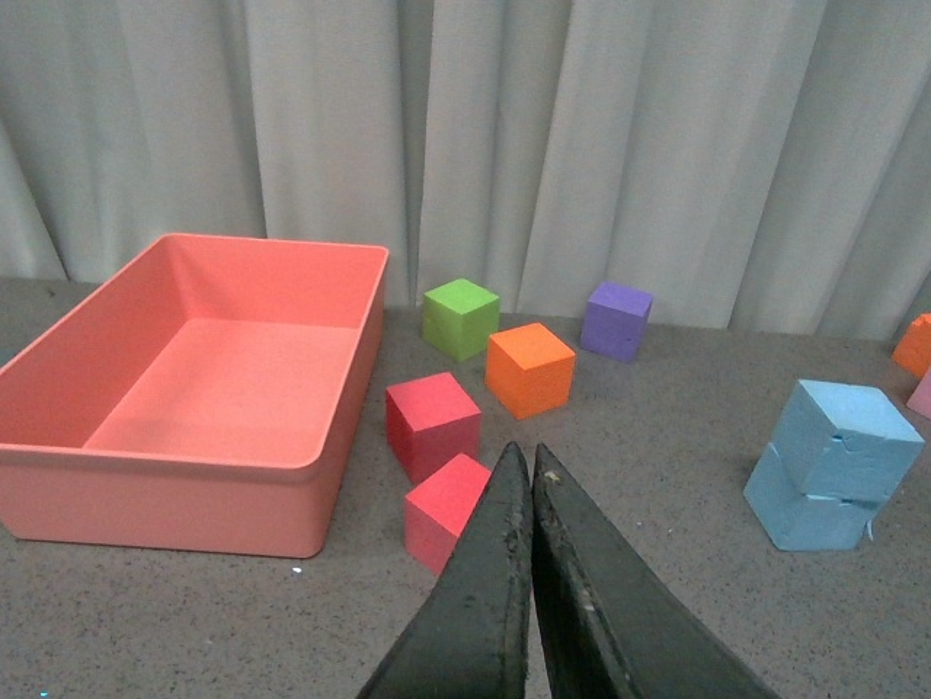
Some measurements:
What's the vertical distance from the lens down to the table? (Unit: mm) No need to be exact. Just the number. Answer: 345
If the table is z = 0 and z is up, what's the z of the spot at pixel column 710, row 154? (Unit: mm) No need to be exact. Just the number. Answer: 214
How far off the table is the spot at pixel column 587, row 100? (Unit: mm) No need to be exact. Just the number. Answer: 259
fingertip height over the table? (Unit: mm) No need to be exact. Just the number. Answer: 275
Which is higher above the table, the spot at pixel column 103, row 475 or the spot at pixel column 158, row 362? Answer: spot at pixel column 103, row 475
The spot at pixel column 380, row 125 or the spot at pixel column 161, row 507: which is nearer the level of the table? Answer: spot at pixel column 161, row 507
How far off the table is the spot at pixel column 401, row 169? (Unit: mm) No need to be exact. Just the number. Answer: 171
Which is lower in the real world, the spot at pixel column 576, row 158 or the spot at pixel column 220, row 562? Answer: spot at pixel column 220, row 562
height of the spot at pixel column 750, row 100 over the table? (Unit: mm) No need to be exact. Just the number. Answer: 270
